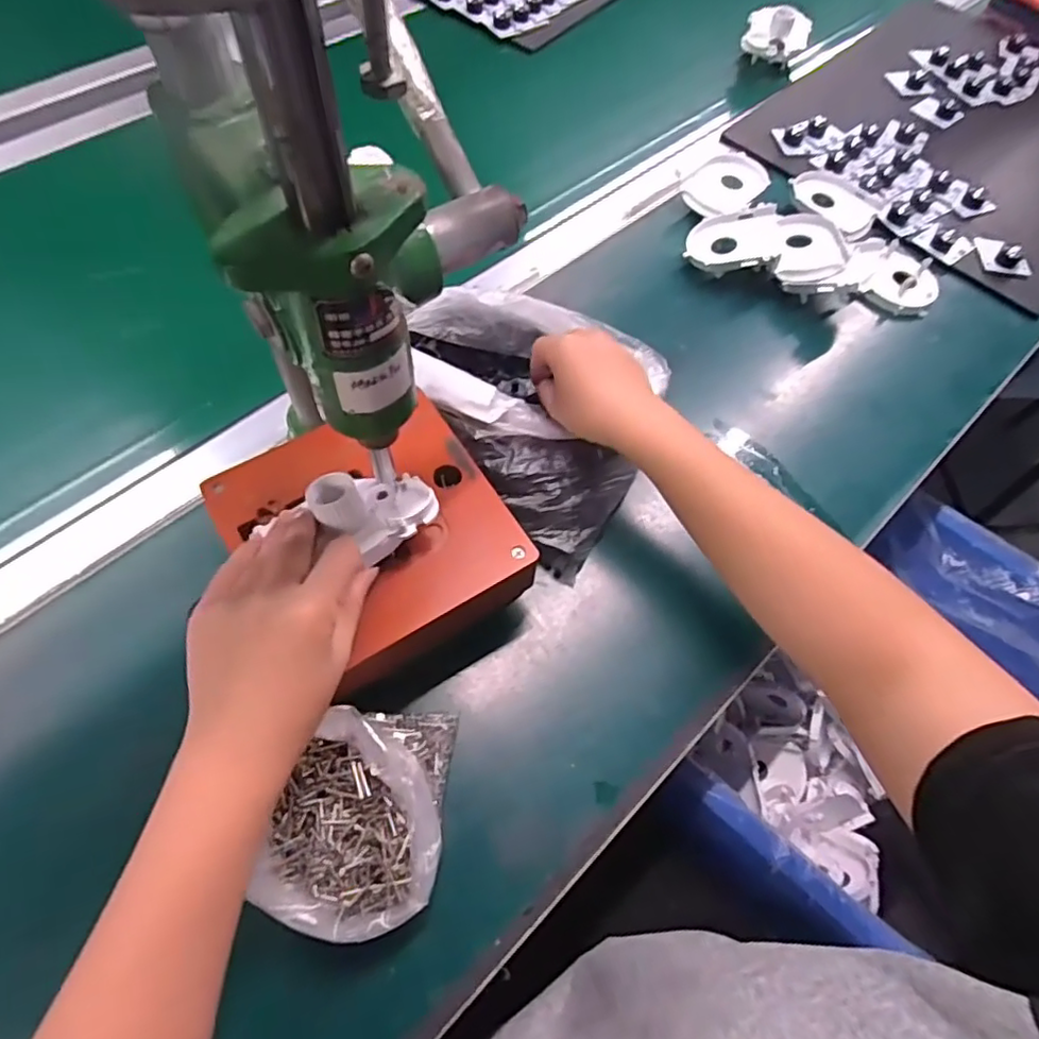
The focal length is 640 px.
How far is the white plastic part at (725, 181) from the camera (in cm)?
63.6
